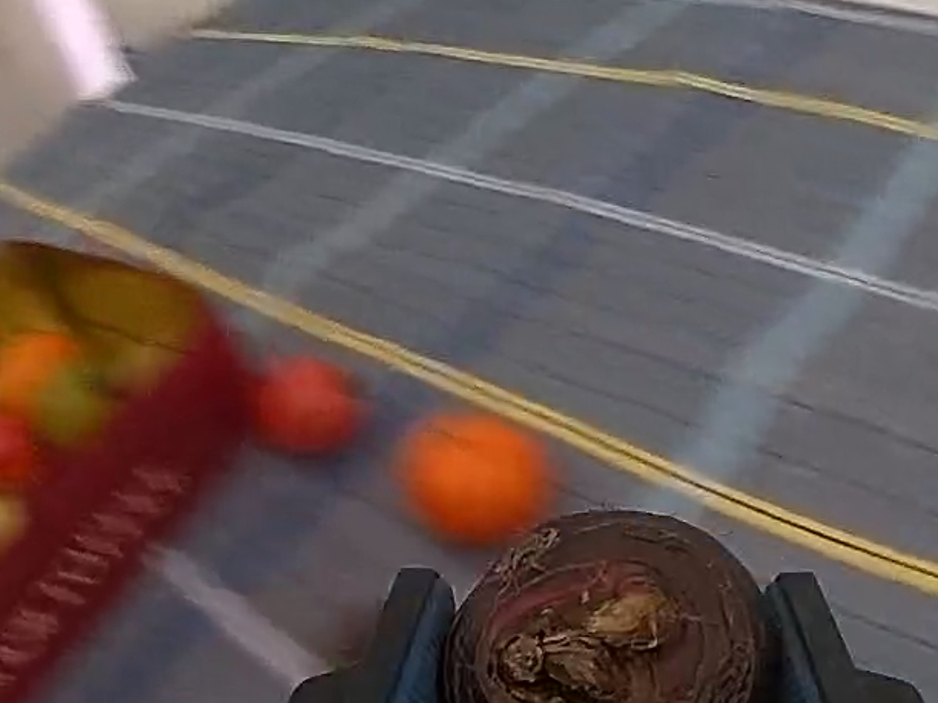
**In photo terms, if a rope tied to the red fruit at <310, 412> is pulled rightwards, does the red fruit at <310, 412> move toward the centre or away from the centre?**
Toward the centre.

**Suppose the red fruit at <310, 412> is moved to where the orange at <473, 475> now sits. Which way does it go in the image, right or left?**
Right.

